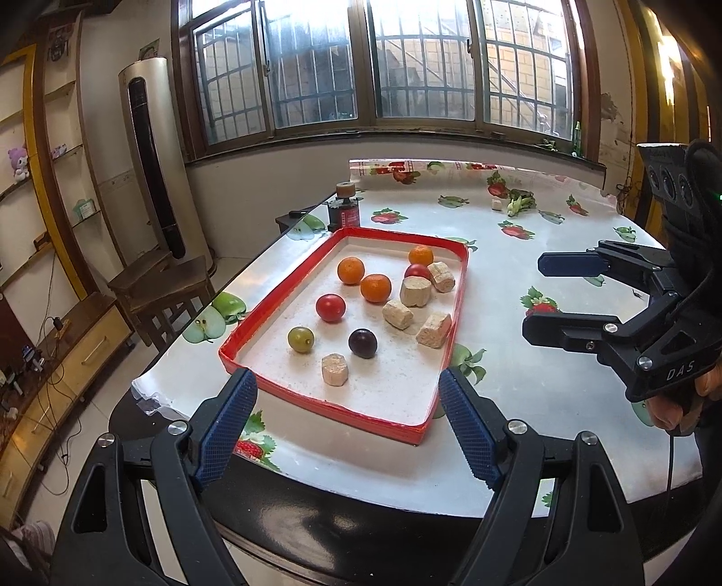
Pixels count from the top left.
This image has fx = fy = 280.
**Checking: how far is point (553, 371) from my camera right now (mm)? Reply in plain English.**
Point (553, 371) has a depth from the camera of 220 millimetres.

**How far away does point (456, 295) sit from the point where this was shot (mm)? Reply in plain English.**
Point (456, 295) has a depth from the camera of 332 millimetres.

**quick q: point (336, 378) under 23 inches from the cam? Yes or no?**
yes

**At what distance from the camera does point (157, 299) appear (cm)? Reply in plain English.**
Seen from the camera, point (157, 299) lies at a depth of 95.3 centimetres.

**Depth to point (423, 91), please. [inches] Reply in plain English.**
Point (423, 91) appears at a camera distance of 49.0 inches.

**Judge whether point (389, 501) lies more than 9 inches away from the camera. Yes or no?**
no

